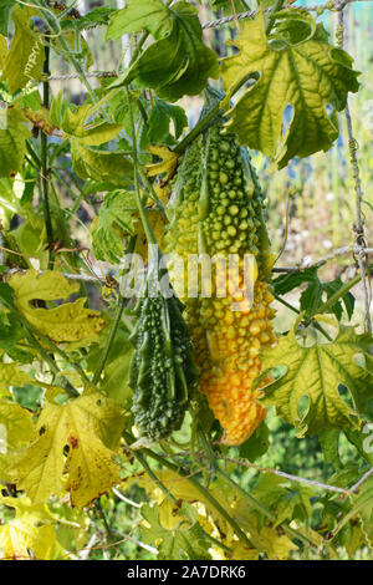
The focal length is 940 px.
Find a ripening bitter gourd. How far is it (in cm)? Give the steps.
Position in the image: (223, 232)
Edges: (210, 127), (238, 443)
Apparent size = √((238 - 210)² + (443 - 127)²) = 317 px
Physical size ≈ 20.2 cm
Depth = focal length · physical size / apparent size = 940 · 20.2 / 317 = 59.9 cm
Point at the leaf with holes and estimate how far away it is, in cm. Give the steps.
Position in the image: (287, 86)
Edges: (284, 166), (290, 11)
Apparent size = √((290 - 284)² + (166 - 11)²) = 155 px
Physical size ≈ 9.0 cm
Depth = focal length · physical size / apparent size = 940 · 9.0 / 155 = 54.6 cm
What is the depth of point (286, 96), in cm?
54.8
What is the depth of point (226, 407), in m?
0.60
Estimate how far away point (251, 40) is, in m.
0.53
